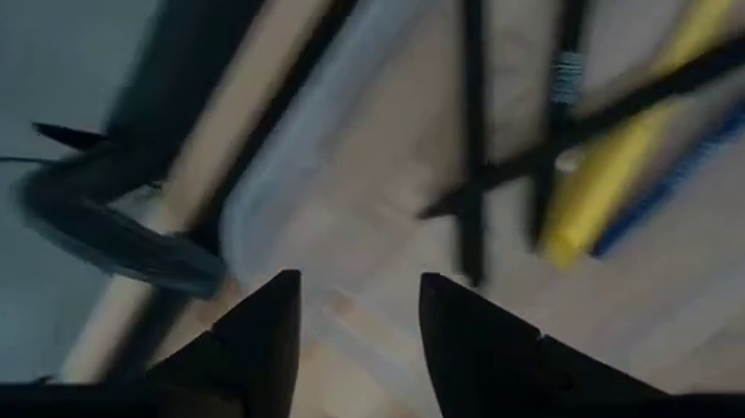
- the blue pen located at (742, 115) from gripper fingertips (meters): 0.167
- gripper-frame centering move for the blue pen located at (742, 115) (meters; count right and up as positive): [0.143, 0.030]
